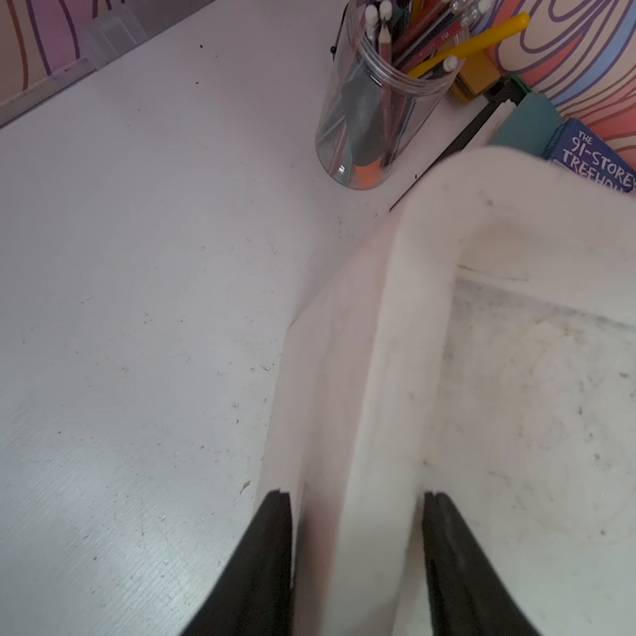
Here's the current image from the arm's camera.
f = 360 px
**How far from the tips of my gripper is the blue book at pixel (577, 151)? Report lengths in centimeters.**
43.3

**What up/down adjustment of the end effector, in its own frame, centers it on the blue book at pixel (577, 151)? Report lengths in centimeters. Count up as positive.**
5.9

